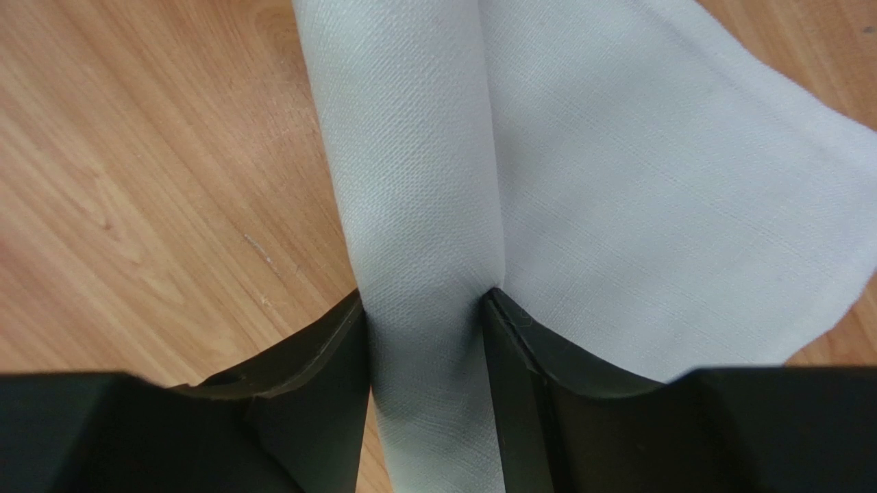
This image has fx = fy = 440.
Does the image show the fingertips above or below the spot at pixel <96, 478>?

Above

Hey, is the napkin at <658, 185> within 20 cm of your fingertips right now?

Yes

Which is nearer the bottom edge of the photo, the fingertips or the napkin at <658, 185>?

The fingertips

